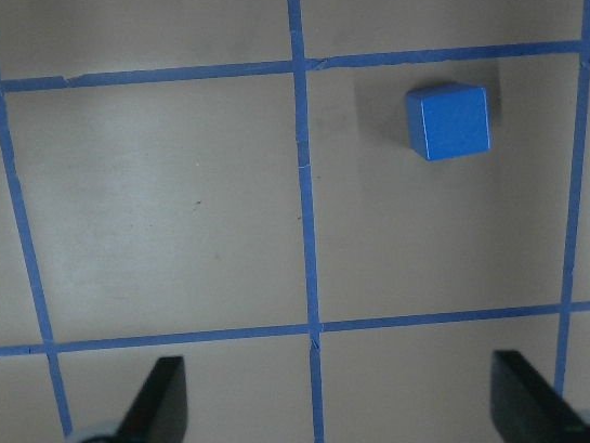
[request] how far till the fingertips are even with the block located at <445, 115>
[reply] Looks like 22.5cm.
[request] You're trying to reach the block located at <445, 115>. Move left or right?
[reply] Right.
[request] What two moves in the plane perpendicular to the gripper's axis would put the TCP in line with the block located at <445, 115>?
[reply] Shift 9.7cm to the right and 8.4cm up.
